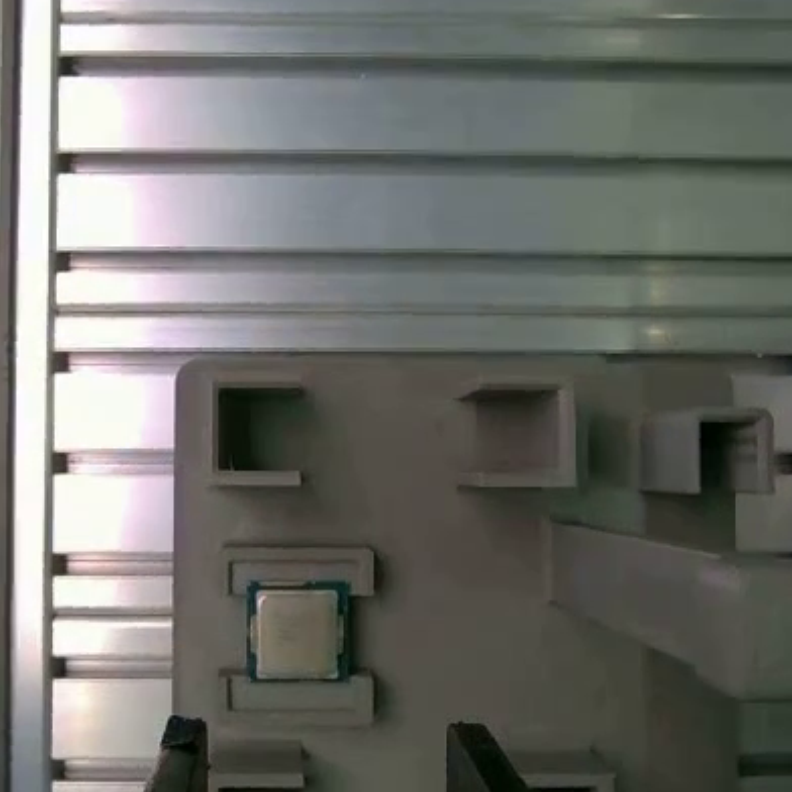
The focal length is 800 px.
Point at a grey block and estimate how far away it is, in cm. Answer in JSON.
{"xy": [289, 564], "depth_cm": 29.7}
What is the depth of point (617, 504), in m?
0.309
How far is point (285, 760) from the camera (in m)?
0.291
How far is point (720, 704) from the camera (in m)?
0.307
